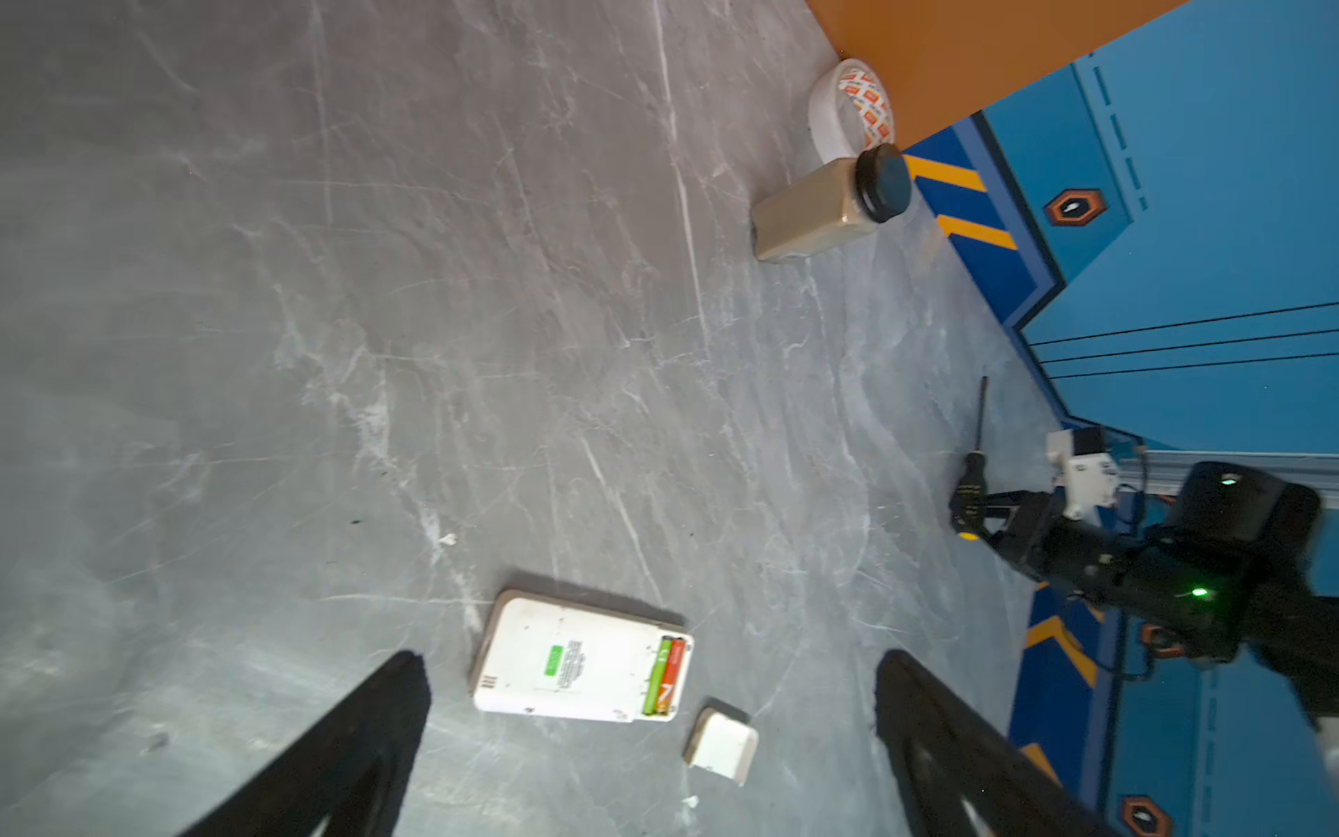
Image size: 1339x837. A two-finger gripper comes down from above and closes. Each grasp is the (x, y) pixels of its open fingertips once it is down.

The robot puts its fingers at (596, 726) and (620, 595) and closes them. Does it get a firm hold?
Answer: Yes

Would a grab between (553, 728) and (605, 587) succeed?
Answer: Yes

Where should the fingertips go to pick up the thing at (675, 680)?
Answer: [[568, 729], [609, 589]]

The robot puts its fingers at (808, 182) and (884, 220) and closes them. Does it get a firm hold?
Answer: Yes

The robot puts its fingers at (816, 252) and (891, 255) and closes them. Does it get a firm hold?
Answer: No

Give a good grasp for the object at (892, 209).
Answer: [[844, 148], [852, 250]]

